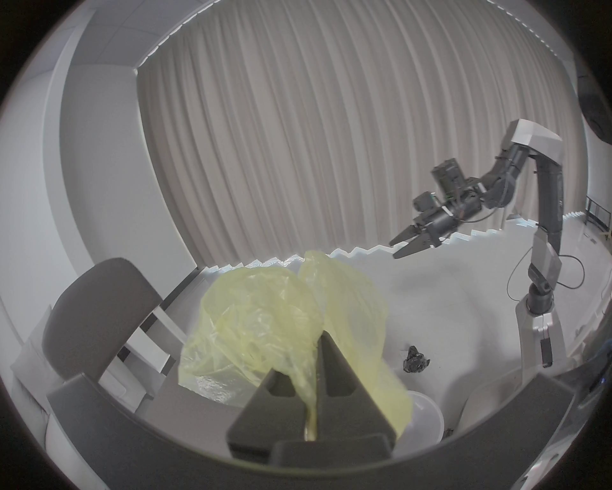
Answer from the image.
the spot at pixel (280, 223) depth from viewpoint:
1469 millimetres
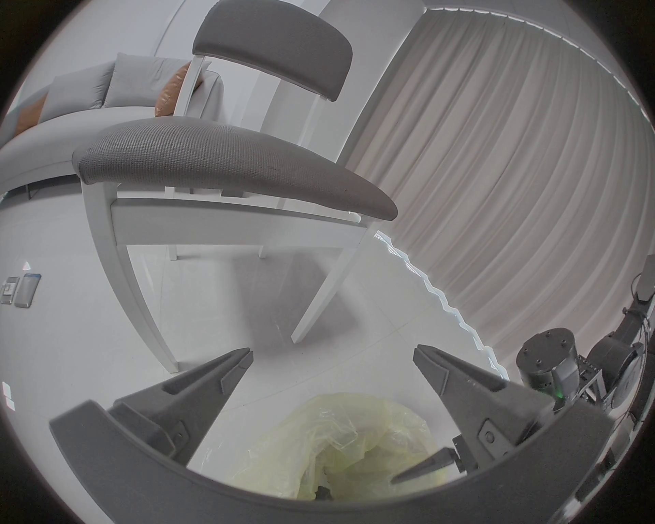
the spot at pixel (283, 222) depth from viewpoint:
189 millimetres
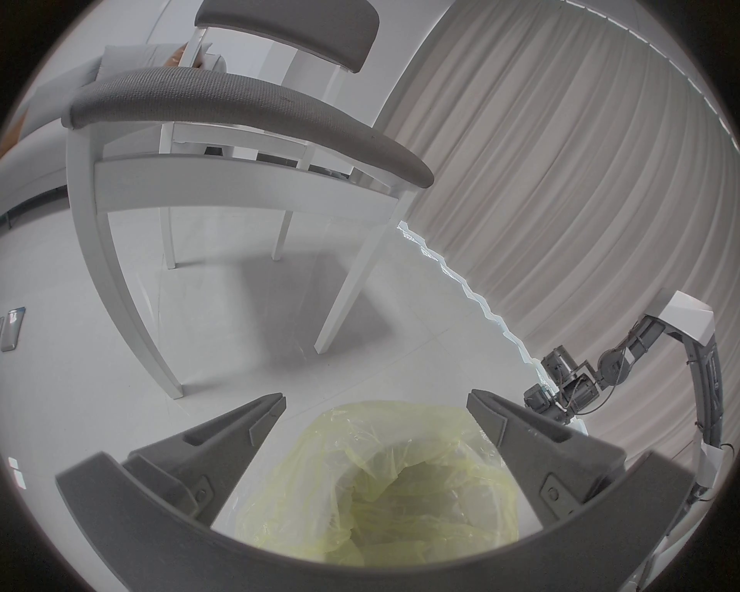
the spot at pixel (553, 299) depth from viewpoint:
896 millimetres
